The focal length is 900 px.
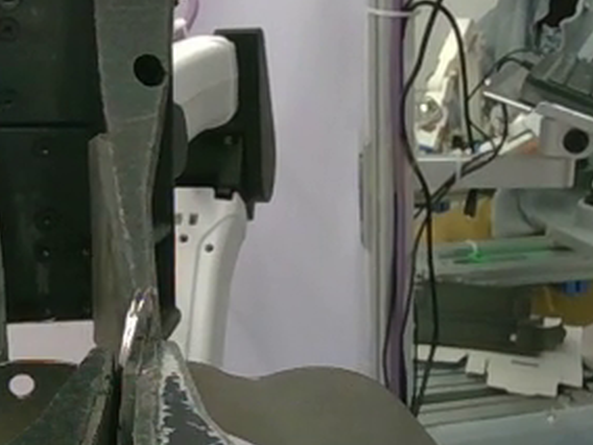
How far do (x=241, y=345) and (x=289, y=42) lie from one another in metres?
0.288

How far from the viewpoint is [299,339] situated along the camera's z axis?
2.878ft

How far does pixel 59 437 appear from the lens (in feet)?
0.323

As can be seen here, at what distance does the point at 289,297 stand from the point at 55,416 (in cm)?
76.1

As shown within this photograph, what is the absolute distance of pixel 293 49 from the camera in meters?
0.809

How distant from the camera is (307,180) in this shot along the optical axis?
2.763 feet

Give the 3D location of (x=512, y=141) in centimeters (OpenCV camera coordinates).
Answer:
(20.4, -7.9, 89.5)

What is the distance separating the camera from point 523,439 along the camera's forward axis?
92.4 centimetres

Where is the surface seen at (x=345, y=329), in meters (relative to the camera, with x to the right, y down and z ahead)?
(0.044, 0.103, 0.888)

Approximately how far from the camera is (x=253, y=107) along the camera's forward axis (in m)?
0.592

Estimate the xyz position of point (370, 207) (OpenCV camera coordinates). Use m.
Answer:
(0.065, -0.014, 0.848)

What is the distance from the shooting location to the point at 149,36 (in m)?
0.209

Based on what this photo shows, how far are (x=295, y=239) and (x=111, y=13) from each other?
64.8cm

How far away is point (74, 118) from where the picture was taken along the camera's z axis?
0.220 meters

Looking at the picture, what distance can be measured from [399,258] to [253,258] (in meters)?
0.135

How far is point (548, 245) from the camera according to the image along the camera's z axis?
60.17 inches

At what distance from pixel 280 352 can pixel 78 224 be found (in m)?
0.666
